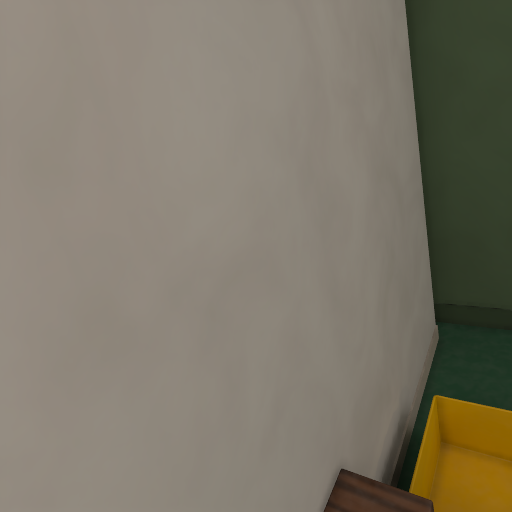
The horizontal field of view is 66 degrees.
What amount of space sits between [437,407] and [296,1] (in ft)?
4.88

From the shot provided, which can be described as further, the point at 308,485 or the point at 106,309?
the point at 308,485

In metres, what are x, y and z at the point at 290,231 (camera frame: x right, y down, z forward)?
(0.073, -0.052, 0.834)

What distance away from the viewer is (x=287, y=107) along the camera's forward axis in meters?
0.81

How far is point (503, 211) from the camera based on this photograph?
1.82 meters

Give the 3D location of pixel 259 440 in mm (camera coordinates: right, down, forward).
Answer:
(7, 356, 759)

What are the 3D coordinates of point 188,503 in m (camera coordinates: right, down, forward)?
(-0.104, 0.380, 0.603)

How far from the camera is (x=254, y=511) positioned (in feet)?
2.46

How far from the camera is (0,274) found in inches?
14.99

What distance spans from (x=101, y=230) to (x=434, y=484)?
1.62 m

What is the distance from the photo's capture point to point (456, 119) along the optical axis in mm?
1732

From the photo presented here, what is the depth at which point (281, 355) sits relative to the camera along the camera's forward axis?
81.7 cm

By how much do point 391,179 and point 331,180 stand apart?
0.52m

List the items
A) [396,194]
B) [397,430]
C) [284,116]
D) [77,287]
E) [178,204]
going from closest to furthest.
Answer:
1. [77,287]
2. [178,204]
3. [284,116]
4. [396,194]
5. [397,430]

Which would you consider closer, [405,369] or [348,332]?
[348,332]

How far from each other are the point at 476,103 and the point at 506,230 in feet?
2.01

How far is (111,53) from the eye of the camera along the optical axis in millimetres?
473

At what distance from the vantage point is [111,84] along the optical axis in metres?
0.47

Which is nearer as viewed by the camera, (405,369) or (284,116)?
(284,116)

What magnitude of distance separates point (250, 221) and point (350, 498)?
2.605 ft

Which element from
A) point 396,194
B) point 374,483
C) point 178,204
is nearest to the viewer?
point 178,204

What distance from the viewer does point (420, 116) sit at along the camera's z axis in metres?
1.80

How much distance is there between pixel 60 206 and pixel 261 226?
388 mm
